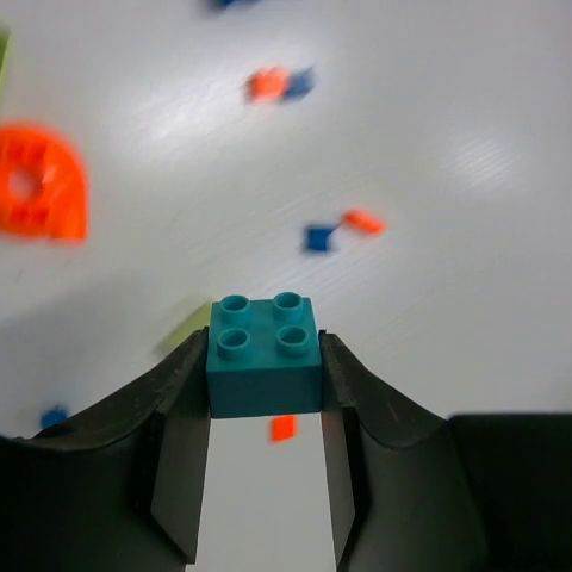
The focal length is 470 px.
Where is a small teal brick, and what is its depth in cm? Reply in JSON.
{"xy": [263, 354], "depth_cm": 12.8}
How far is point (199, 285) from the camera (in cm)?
24.4
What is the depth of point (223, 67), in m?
0.226
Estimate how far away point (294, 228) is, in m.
0.265
